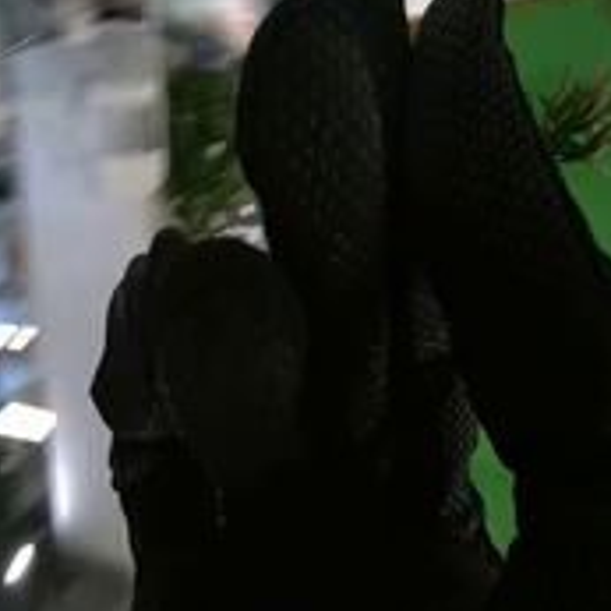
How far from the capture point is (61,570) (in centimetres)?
349.4

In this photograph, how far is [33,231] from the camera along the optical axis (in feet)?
10.44

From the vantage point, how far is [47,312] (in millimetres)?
3227

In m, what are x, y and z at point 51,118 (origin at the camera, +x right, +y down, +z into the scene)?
(-1.881, -0.779, 2.986)

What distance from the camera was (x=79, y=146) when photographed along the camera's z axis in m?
2.94

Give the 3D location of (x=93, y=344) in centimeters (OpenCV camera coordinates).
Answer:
(-163.0, 16.9, 309.4)

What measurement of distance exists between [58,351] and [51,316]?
0.17m

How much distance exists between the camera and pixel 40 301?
3243 mm

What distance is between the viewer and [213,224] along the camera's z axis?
307.1cm

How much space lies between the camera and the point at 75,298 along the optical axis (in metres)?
3.11

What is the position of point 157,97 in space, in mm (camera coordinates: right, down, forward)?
(-1024, -810, 2785)

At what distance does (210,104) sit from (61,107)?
108.8 cm

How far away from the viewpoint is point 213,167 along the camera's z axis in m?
2.98

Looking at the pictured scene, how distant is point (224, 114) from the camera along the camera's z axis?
293.8cm

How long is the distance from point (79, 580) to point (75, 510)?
0.34 m
